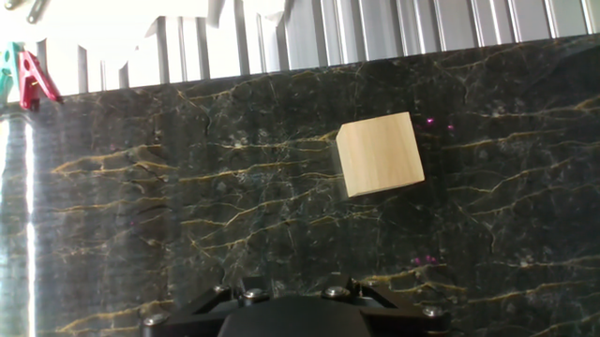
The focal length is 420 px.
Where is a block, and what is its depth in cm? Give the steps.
Pixel: (380, 159)
Edge pixels: (341, 161), (416, 146)
Size in the image = sqrt((416 - 341)^2 + (161 - 146)^2) = 76 px
Physical size: about 7.0 cm
Depth = focal length * physical size / size in the image = 420 * 7.0 / 76 = 38.7 cm
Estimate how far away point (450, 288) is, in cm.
39.7
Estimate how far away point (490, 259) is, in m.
0.402
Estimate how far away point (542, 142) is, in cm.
41.9
